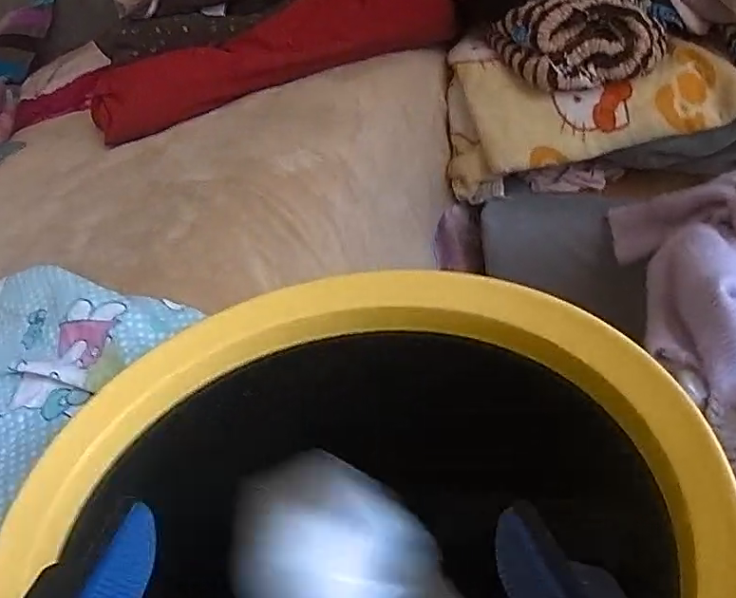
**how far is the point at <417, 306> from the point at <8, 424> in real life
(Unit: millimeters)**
Looks like 239 millimeters.

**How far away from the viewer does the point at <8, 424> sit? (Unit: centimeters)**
The point at <8, 424> sits about 28.3 centimeters away.

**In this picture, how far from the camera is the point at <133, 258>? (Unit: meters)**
About 0.425 meters from the camera.

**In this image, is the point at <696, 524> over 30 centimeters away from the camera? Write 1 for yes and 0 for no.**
0

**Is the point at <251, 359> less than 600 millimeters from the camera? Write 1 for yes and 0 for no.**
1

